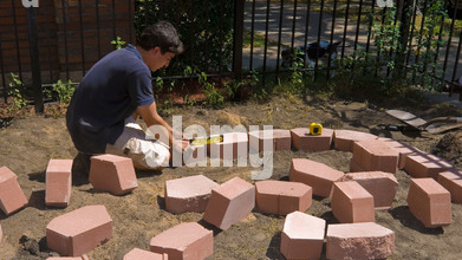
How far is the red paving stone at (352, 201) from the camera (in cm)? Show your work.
Edges: (330, 202), (374, 202)
Physical size ~ 29.1 cm
Size in pixels = 374 - 330 = 44 px
Focal length ~ 600 px
Depth = focal length * physical size / size in pixels = 600 * 29.1 / 44 = 396.8 cm
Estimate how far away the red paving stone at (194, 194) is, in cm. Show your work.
Edges: (165, 184), (218, 184)
Physical size ~ 37.5 cm
Size in pixels = 218 - 165 = 53 px
Depth = focal length * physical size / size in pixels = 600 * 37.5 / 53 = 424.5 cm
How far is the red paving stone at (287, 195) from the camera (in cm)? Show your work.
Edges: (255, 197), (312, 197)
Physical size ~ 39.9 cm
Size in pixels = 312 - 255 = 57 px
Depth = focal length * physical size / size in pixels = 600 * 39.9 / 57 = 420.0 cm
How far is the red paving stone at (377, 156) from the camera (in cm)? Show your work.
Edges: (352, 156), (398, 156)
Physical size ~ 37.6 cm
Size in pixels = 398 - 352 = 46 px
Depth = focal length * physical size / size in pixels = 600 * 37.6 / 46 = 490.4 cm
